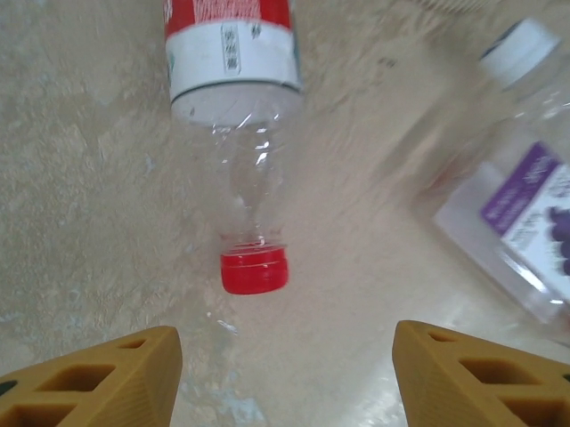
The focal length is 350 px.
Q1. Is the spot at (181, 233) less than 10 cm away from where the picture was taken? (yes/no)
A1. No

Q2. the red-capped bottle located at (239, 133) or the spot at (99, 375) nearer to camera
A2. The spot at (99, 375)

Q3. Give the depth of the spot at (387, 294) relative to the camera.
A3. 19.7 cm

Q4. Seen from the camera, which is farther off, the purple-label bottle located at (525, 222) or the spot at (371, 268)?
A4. The spot at (371, 268)

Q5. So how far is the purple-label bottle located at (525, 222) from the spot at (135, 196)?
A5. 19.9 cm

